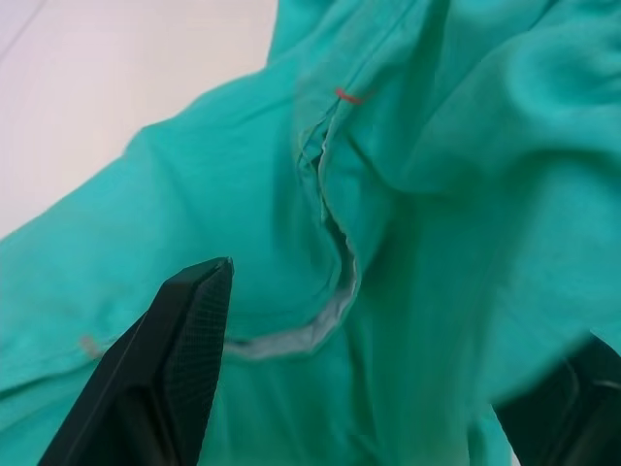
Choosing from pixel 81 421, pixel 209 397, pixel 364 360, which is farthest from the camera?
pixel 364 360

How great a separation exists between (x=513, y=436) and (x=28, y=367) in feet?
0.470

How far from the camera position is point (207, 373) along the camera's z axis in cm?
8.0

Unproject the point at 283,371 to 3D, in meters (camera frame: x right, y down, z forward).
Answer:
(-0.009, 0.046, 0.128)

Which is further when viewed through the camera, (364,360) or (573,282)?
(364,360)

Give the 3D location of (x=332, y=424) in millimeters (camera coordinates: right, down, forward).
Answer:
(7, 62, 124)

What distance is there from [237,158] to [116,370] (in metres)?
0.104

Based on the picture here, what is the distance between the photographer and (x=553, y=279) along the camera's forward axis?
0.208ft

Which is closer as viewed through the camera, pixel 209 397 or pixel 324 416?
pixel 209 397

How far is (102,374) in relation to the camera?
61 mm

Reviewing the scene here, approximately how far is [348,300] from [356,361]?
0.065 ft

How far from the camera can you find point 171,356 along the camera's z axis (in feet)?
0.210

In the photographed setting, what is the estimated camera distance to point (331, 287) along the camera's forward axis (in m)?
0.128

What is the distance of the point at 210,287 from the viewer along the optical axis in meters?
0.083

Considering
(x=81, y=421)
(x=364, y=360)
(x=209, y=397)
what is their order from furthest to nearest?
(x=364, y=360), (x=209, y=397), (x=81, y=421)

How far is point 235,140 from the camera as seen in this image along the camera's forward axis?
0.501ft

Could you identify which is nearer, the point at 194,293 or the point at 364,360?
the point at 194,293

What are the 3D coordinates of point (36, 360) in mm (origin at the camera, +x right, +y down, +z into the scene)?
(-92, 42, 126)

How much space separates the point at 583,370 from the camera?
0.063 metres

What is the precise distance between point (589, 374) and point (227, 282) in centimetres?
7.6

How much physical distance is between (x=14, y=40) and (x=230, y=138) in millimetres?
180

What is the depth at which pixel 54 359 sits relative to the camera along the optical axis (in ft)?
0.409
